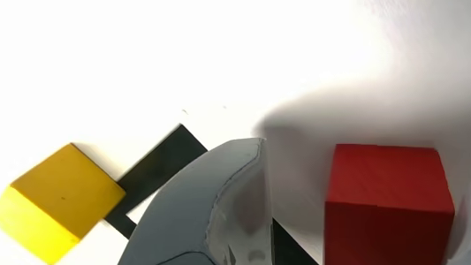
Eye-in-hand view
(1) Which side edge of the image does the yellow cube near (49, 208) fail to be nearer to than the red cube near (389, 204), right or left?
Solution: right
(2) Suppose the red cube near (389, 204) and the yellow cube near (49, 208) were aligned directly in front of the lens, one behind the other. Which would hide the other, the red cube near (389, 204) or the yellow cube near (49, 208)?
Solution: the red cube
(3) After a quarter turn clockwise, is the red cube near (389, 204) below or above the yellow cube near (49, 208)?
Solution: below
